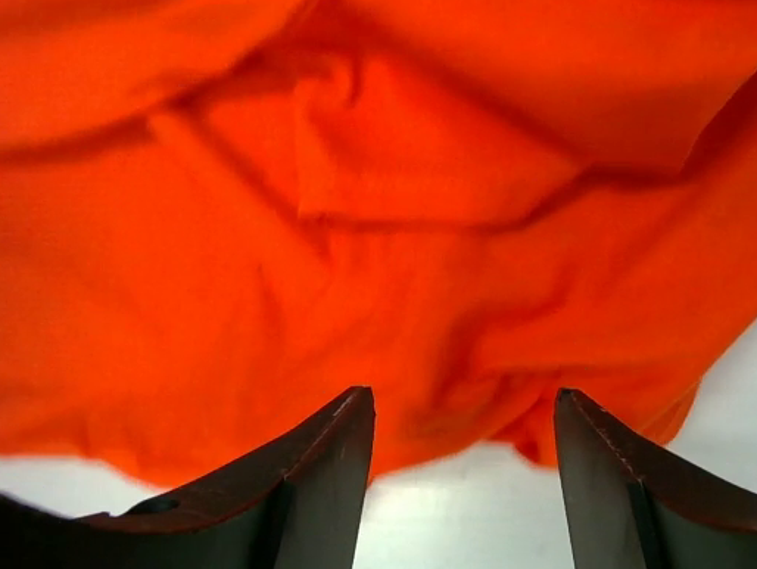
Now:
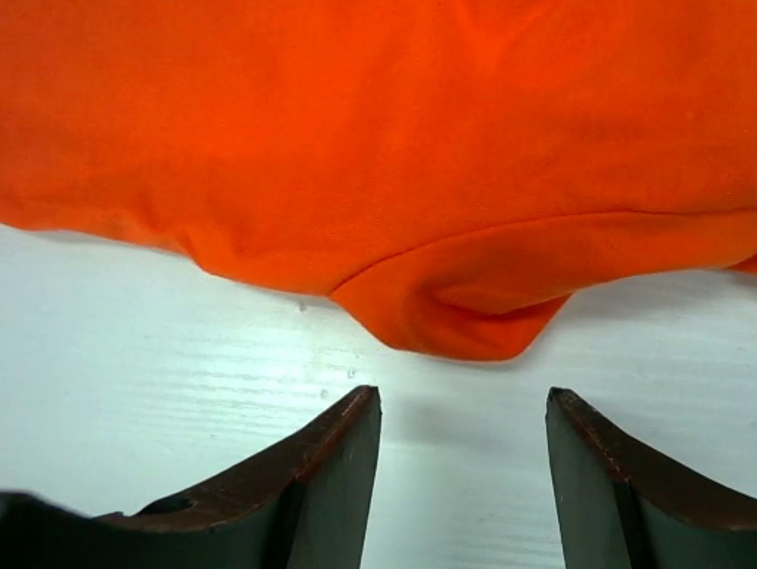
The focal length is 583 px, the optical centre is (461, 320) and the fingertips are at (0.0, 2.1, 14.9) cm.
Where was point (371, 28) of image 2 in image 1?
[222, 301]
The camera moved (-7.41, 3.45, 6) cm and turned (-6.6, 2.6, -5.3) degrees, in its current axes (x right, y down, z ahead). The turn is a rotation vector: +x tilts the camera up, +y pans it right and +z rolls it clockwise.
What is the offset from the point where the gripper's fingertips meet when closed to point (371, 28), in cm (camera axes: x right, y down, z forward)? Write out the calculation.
Same point in image 1: (222, 301)
Lens distortion: small
Without the rotation = (222, 301) rotated by (6.6, -2.6, 5.3) degrees = (193, 208)
Disparity in y = 208 - 28 = 180 px
Pixels from centre = 208 - 320 = -112 px
Depth = (focal length · move down - pixels from centre · move ahead) / disparity = (583 · 3.45 - (-112) · 6) / 180 = (2011.35 - (-672)) / 180 = 2683.35 / 180 = 14.9 cm
Right of the camera = (x - centre x) · depth / focal length = (371 - 461) · 14.9 / 583 = -2.3 cm
Down from the camera = (y - centre y) · depth / focal length = (28 - 320) · 14.9 / 583 = -7.5 cm
Offset = (right, down, depth) - fingertips = (-2.3, -7.5, 14.9) - (0.0, 2.1, 14.9) = (-2.3, -9.6, 0.0) cm
Would closing now pinch that exact spot? no
